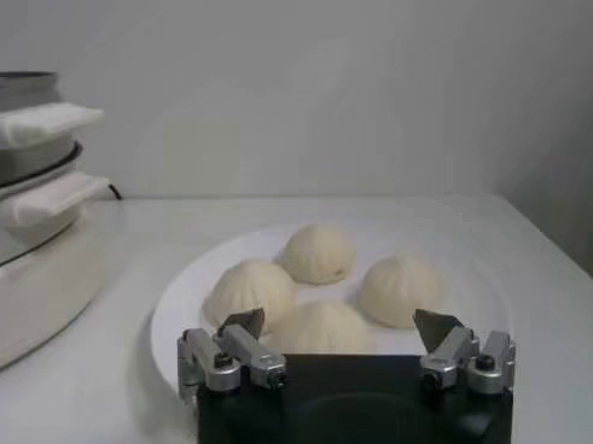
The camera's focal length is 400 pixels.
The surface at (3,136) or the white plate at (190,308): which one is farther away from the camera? the white plate at (190,308)
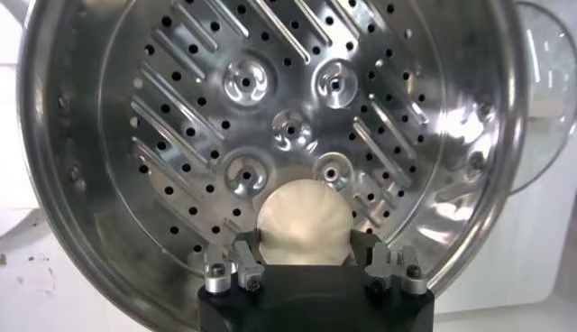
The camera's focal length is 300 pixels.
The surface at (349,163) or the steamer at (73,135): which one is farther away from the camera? the surface at (349,163)
